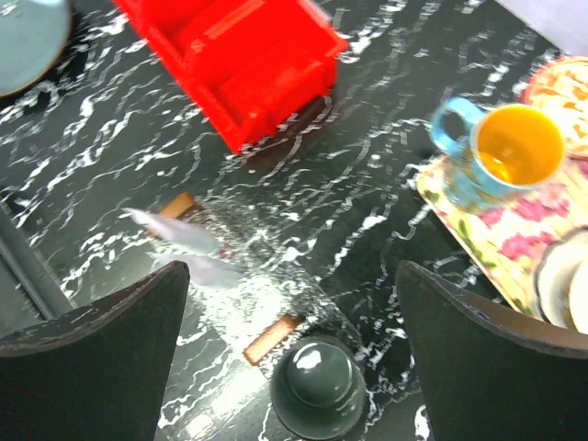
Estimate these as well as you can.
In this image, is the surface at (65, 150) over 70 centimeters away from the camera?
no

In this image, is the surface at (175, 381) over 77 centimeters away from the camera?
no

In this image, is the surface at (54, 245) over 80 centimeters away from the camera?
no

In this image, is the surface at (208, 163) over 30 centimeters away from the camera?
yes

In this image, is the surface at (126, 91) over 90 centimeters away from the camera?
no

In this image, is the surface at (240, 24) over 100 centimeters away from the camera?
no

